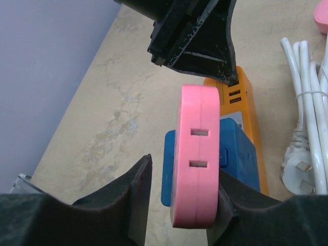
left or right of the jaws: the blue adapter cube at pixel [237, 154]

Right!

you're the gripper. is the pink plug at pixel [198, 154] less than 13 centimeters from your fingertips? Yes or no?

Yes.

